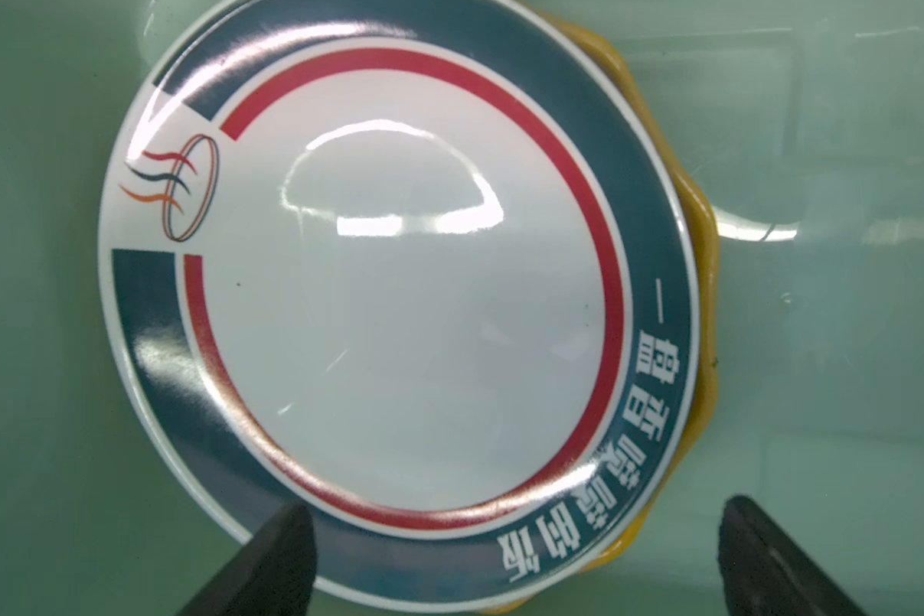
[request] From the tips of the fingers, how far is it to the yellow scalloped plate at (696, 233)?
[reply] 7.8 cm
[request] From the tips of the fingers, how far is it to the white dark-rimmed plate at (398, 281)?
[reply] 7.2 cm
